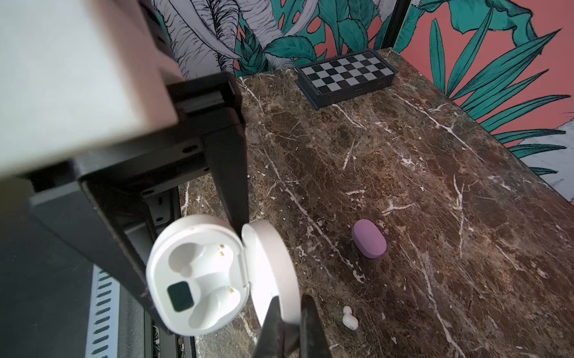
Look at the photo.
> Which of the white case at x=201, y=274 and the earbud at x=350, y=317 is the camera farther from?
earbud
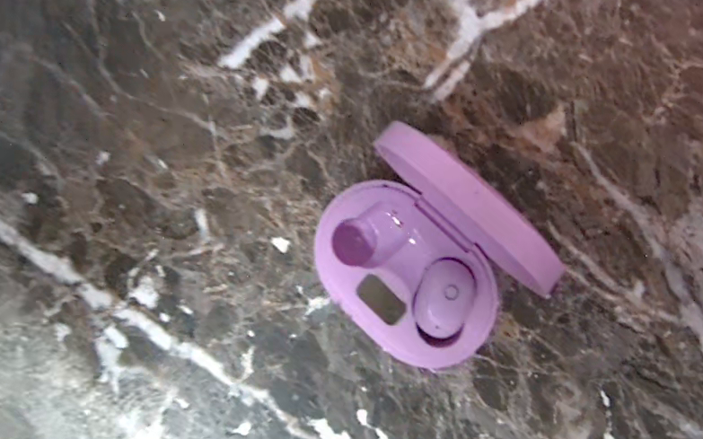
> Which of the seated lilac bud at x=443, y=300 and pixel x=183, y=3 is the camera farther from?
pixel x=183, y=3
